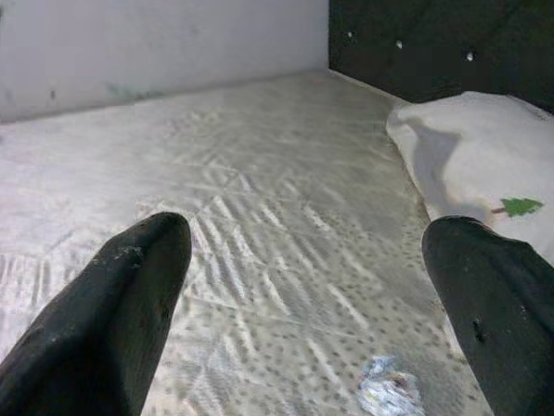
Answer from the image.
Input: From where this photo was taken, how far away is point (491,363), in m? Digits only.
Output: 0.072
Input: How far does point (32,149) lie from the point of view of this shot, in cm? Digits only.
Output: 100.8
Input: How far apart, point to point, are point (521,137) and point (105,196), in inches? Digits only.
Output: 30.8
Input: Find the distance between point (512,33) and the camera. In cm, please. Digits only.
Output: 83.5
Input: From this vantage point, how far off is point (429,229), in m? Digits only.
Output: 0.100
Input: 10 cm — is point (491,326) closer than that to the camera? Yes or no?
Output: yes
